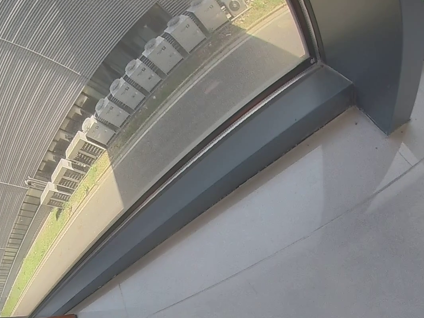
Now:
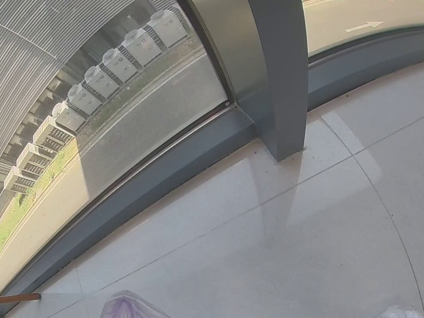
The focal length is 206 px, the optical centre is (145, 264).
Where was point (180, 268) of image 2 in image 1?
[272, 285]
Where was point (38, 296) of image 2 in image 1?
[74, 317]
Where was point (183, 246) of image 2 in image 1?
[275, 254]
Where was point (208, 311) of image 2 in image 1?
out of view
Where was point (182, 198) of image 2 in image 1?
[267, 187]
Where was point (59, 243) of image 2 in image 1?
[98, 255]
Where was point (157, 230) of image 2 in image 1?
[233, 233]
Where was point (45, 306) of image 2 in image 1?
out of view
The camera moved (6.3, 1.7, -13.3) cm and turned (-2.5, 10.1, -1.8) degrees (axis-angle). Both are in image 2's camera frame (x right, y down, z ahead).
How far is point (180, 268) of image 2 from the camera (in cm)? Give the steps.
In image 1: (272, 285)
Lens distortion: too large to triangulate
Depth ≈ 44.0 cm
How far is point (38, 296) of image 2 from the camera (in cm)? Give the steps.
In image 1: (74, 317)
Lens distortion: too large to triangulate
Depth ≈ 76.0 cm
